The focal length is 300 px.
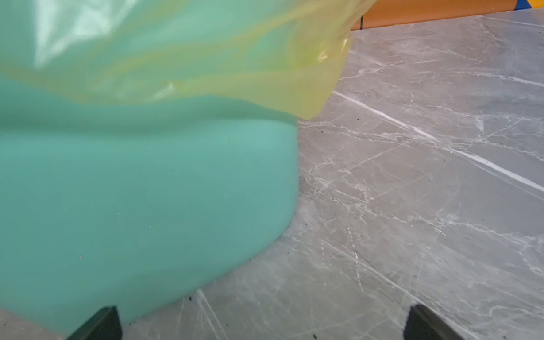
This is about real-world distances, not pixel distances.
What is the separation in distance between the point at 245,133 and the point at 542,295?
175 millimetres

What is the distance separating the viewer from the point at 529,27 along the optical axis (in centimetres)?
34.3

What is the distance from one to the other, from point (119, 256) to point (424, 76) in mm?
312

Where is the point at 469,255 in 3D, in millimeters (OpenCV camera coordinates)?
(117, 47, 183)

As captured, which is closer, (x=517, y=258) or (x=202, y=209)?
(x=202, y=209)

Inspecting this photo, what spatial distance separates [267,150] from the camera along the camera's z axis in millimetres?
138

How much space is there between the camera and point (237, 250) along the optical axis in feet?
0.588

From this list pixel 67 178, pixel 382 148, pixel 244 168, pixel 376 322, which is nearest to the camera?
pixel 67 178

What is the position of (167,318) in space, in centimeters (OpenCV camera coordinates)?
(-6.3, 8.2, 18.1)

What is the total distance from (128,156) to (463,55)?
1.173 ft

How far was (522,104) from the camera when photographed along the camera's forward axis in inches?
10.25

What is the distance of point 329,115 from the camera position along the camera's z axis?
286mm

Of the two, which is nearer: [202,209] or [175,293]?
[202,209]

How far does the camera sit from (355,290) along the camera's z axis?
0.178 meters

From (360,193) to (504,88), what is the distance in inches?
7.11

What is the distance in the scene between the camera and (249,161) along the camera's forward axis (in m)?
0.135

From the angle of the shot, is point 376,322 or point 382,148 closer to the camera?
point 376,322

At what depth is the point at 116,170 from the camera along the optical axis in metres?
0.102

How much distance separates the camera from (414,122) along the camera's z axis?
26.4cm

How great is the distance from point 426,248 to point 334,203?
0.063 meters

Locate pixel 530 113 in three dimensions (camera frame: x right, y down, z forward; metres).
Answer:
(0.214, -0.045, 0.252)

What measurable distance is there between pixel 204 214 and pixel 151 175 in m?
0.038

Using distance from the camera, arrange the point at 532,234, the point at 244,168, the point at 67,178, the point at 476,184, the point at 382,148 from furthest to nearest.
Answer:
1. the point at 382,148
2. the point at 476,184
3. the point at 532,234
4. the point at 244,168
5. the point at 67,178
